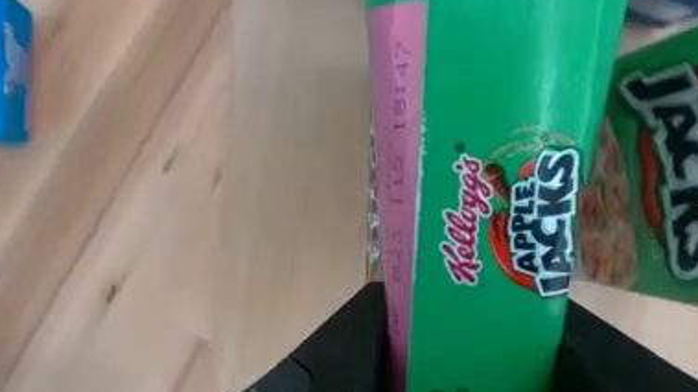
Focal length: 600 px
depth of the green box at x=496, y=186
7.6cm
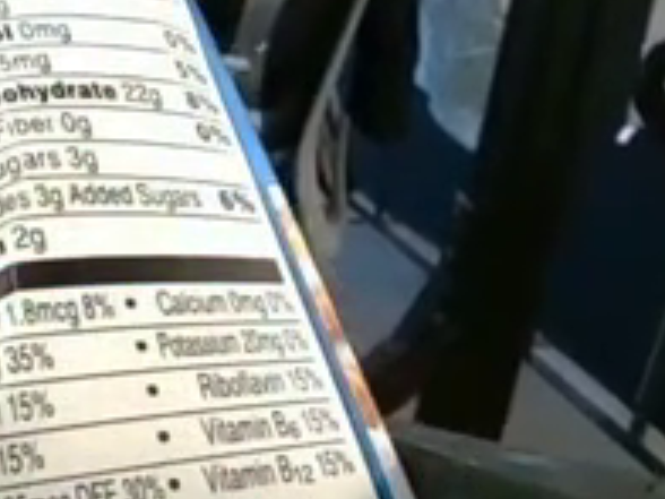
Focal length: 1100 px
depth of the point at x=262, y=317
9.9cm
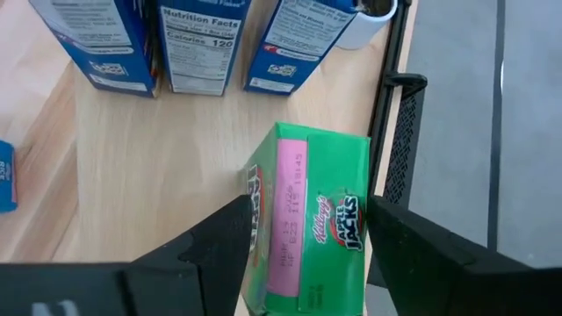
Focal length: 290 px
depth of the green cereal box at x=308, y=219
9.7cm
